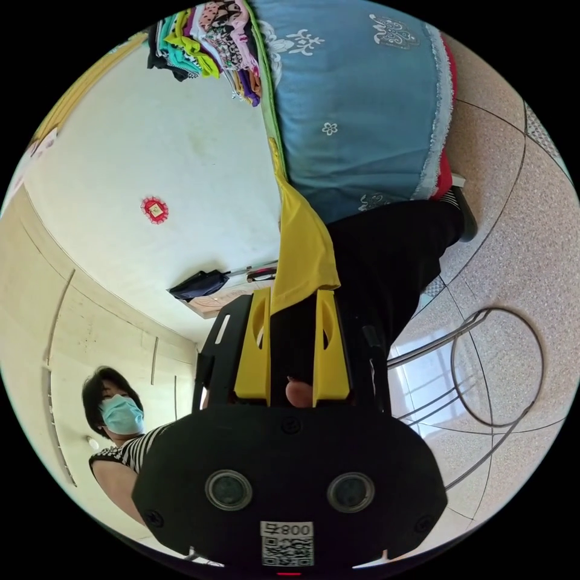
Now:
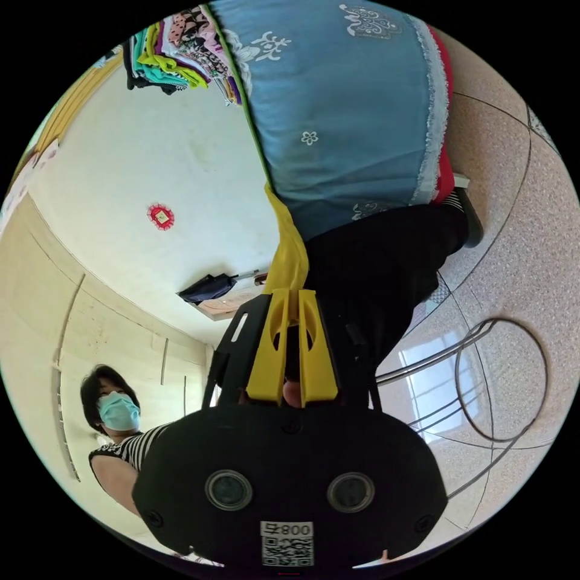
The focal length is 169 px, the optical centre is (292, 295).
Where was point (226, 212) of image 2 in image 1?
[222, 207]
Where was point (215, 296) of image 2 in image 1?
[207, 293]
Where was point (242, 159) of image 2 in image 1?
[240, 153]
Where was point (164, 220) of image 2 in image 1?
[158, 213]
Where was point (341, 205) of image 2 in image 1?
[351, 194]
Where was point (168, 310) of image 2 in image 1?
[159, 308]
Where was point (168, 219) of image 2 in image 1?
[162, 212]
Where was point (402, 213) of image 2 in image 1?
[406, 205]
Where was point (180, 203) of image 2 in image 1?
[175, 197]
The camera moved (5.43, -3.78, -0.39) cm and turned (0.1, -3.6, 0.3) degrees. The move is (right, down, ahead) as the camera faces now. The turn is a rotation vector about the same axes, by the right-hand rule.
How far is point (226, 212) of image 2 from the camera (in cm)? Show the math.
In image 1: (222, 207)
Lens distortion: too large to triangulate
Estimated depth: about 160.3 cm
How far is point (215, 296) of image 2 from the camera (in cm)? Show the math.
In image 1: (207, 293)
Lens distortion: too large to triangulate
Estimated depth: about 249.4 cm
